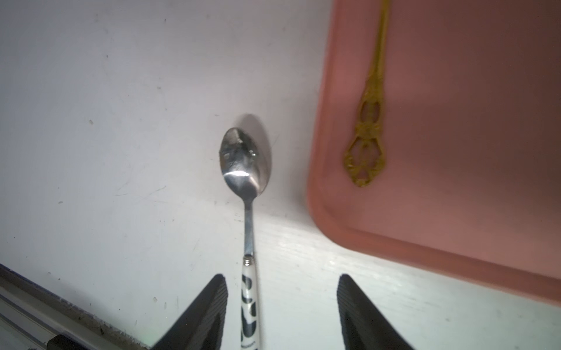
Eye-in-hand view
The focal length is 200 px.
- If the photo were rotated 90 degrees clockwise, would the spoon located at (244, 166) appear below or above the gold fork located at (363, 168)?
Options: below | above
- above
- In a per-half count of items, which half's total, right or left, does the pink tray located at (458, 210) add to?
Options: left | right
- right
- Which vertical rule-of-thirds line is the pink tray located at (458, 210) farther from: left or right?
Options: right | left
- left
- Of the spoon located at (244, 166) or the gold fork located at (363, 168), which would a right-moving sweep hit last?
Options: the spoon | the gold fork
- the gold fork
